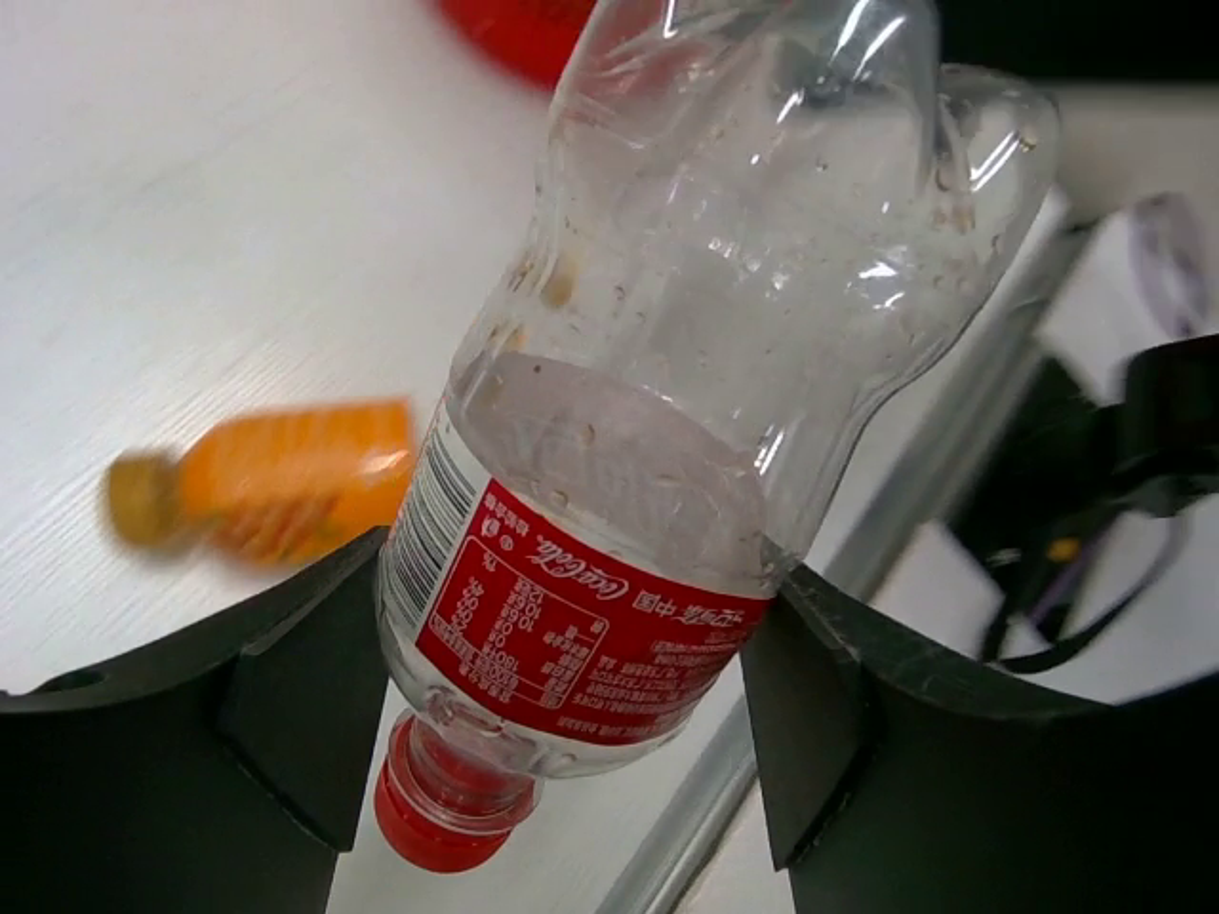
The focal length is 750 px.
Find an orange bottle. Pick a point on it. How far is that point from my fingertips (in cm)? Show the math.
Where the fingertips would meet: pixel (568, 548), depth ≈ 14.9 cm
Orange bottle: pixel (280, 486), depth ≈ 27.2 cm
Ahead = object depth − fingertip depth = 27.2 − 14.9 = 12.3 cm
Right of the fingertips ≈ -10.9 cm
Down from the fingertips ≈ -0.9 cm
Distance = √(ahead² + right² + down²) = √(12.3² + (-10.9)² + (-0.9)²) = 16.5 cm
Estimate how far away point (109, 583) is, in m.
0.297
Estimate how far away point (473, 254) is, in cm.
38.9
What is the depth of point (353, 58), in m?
0.388
